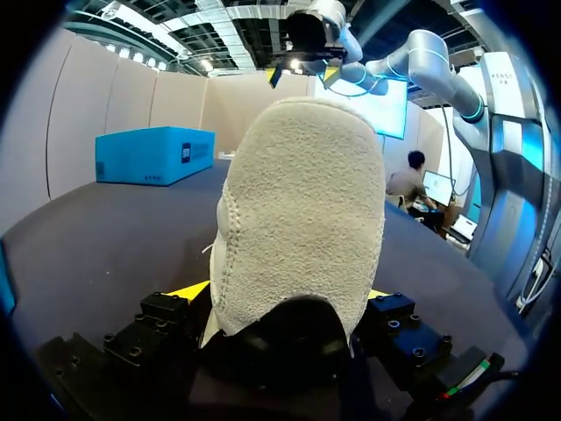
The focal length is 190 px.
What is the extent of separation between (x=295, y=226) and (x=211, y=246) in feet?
0.514

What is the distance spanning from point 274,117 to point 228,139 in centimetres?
258.8

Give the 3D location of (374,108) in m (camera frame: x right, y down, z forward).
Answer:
(0.931, -1.032, 1.401)

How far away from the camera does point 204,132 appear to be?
54.5cm

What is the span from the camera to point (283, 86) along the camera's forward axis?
196.7 cm

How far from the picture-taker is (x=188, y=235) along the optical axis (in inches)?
7.94

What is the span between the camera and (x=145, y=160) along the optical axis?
345 mm

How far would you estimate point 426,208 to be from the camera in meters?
1.665

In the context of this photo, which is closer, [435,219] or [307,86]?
[435,219]

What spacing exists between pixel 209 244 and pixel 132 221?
134mm

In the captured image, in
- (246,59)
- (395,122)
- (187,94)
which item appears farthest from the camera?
(246,59)

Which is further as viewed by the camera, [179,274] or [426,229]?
[426,229]

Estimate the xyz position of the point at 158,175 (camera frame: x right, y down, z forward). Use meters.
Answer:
(-0.282, -0.092, 0.363)

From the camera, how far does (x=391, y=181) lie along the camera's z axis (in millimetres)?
1752

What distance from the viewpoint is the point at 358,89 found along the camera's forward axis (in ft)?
4.693

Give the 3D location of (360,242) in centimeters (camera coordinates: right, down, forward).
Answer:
(2.8, 0.9, 5.9)

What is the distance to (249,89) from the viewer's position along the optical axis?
2053 millimetres

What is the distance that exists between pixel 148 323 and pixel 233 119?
2.620 metres

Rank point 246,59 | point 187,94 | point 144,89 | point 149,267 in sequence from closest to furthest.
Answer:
1. point 149,267
2. point 144,89
3. point 187,94
4. point 246,59

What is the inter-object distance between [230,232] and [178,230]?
18.4 cm

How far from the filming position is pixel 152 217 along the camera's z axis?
0.225 m

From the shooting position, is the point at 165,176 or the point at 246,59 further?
the point at 246,59

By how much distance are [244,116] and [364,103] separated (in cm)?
150.5
